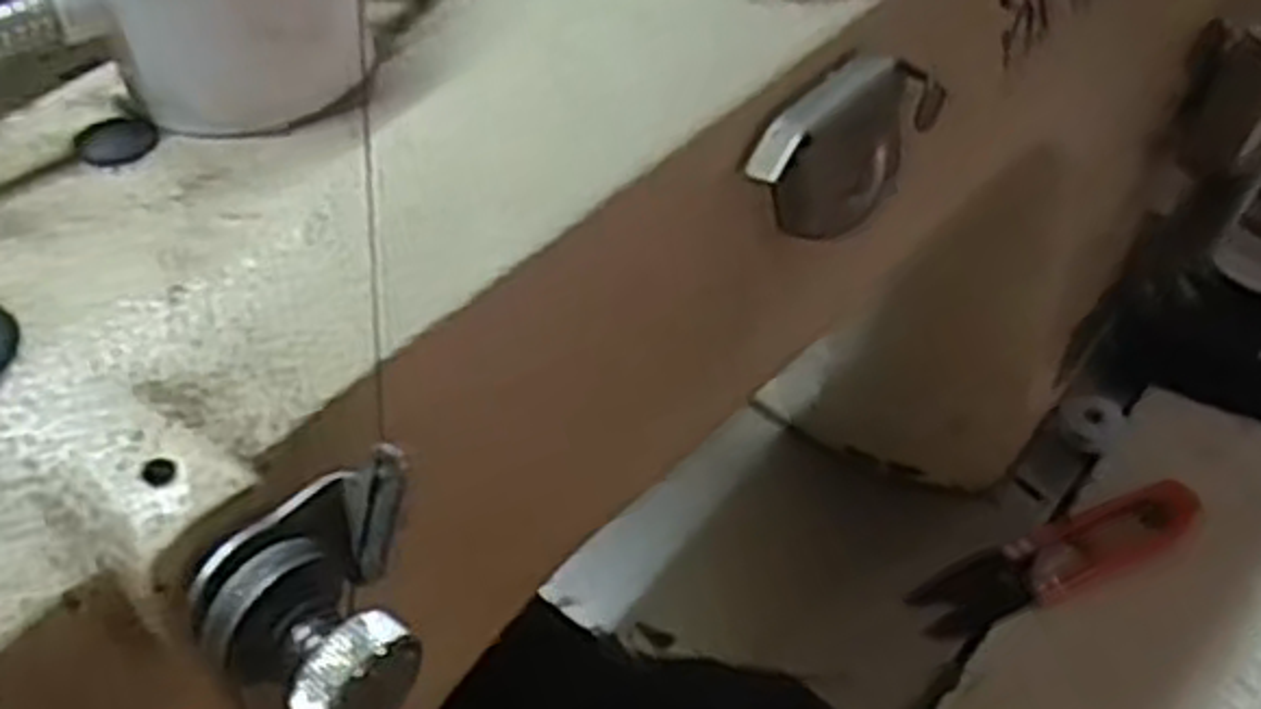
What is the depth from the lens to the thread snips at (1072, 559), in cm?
42.9
